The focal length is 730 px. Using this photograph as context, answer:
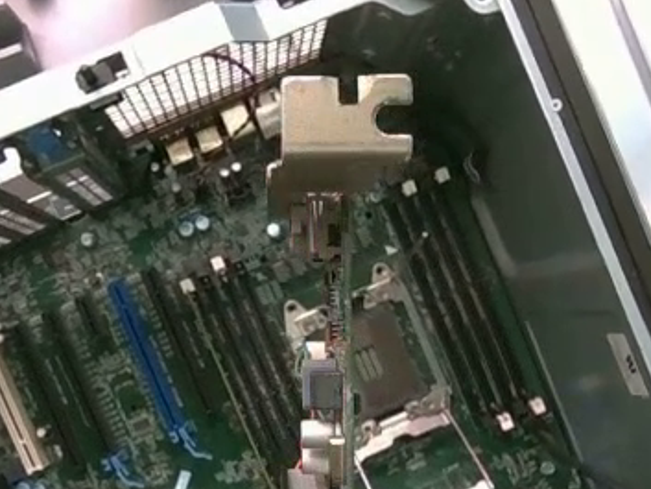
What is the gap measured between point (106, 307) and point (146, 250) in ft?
0.133

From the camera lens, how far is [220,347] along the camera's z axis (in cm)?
41.3

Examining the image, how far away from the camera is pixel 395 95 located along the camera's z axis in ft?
0.446

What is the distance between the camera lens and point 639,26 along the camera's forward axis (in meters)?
0.484

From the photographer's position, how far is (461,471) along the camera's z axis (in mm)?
419

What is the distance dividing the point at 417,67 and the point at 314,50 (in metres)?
0.055

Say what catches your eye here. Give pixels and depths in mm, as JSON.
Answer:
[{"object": "motherboard", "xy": [159, 375], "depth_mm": 401}]

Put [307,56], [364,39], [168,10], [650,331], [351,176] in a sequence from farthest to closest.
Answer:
[168,10] > [307,56] > [364,39] > [650,331] > [351,176]

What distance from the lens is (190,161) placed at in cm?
41.9

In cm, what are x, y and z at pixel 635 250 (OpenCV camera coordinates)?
(11.9, 0.3, 28.7)

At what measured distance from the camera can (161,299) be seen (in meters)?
0.408

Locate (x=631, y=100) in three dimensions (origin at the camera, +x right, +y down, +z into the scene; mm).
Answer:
(191, -89, 477)

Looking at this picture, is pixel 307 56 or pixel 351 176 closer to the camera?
pixel 351 176

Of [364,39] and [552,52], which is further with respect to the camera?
[364,39]

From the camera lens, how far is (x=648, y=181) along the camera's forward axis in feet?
1.553

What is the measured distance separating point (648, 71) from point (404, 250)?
0.199 m

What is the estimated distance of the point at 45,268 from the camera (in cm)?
41.1

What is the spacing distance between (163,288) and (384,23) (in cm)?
18.7
